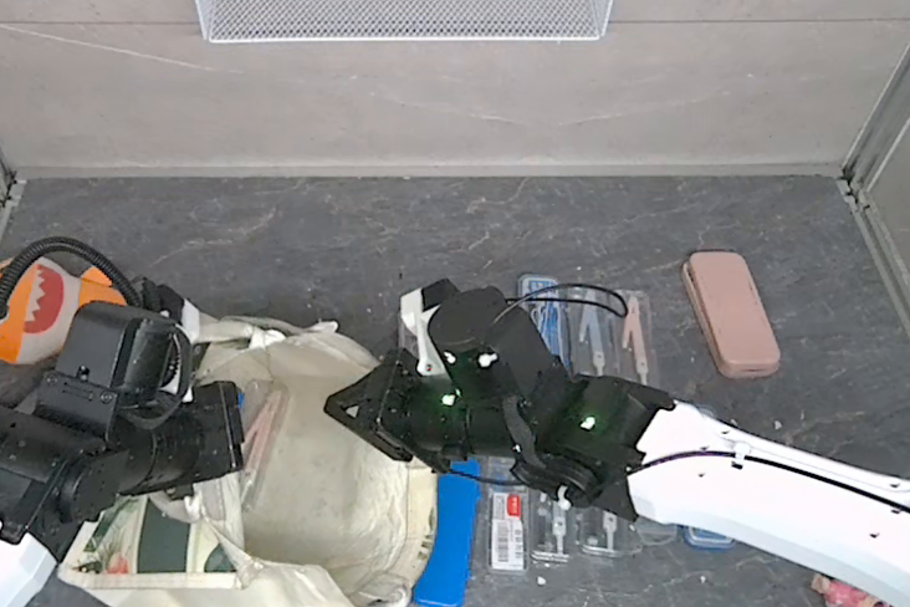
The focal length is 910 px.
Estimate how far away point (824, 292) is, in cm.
111.2
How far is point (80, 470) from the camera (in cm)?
49.4
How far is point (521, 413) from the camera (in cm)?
59.4
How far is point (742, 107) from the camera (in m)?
1.194
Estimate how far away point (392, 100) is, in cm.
117.9
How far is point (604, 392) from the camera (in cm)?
60.2
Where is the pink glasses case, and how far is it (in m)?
(742, 337), 1.044 m
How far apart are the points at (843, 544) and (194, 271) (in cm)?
82.2
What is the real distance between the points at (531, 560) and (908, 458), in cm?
43.4
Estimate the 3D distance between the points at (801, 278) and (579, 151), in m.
0.325
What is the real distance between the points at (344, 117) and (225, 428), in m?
0.634
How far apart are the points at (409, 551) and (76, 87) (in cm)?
73.2
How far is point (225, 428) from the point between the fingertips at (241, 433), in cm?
11.0
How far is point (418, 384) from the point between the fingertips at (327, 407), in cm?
11.0
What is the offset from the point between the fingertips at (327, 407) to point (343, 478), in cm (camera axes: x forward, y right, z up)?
12.4, 0.7, -9.1
